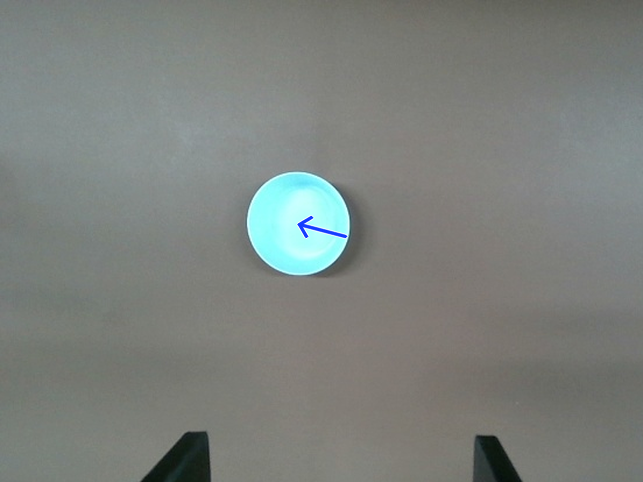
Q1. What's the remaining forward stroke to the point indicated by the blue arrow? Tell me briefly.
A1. Roughly 41.4 cm ahead of the tips.

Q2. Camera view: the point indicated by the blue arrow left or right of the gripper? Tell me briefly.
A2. Left.

